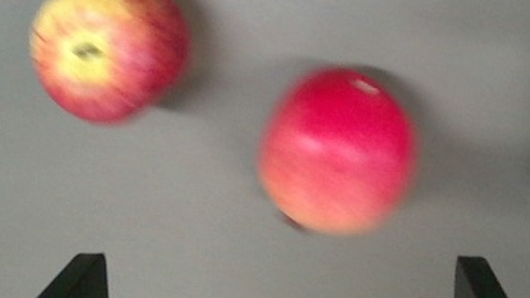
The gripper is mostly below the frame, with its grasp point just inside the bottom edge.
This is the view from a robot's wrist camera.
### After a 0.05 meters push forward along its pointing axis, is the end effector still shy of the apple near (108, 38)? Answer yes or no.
Yes

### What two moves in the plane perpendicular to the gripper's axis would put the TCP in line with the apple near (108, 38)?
Left 0.088 meters, then up 0.064 meters

